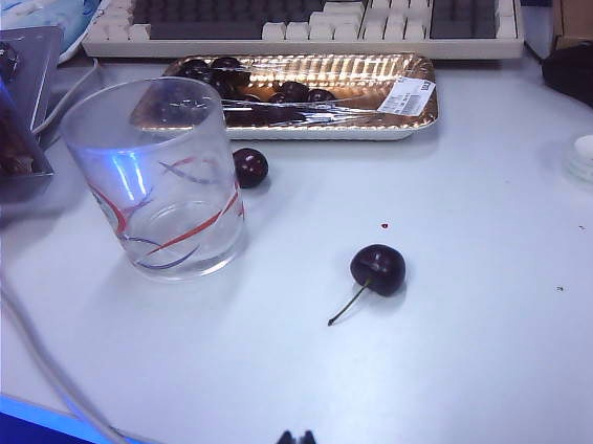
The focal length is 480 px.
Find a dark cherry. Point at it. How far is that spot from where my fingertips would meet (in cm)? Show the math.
Where the fingertips would meet: pixel (296, 435), depth ≈ 9.6 cm
Dark cherry: pixel (249, 161), depth ≈ 33.1 cm
Forward = object depth - fingertip depth = 33.1 - 9.6 = 23.5 cm
Right of the fingertips ≈ -5.4 cm
Down from the fingertips ≈ -9.8 cm
Total distance = sqrt(forward^2 + right^2 + down^2) = sqrt(23.5^2 + (-5.4)^2 + (-9.8)^2) = 26.0 cm
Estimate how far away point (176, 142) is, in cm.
22.4
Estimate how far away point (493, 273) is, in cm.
27.0
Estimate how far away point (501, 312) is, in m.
0.250
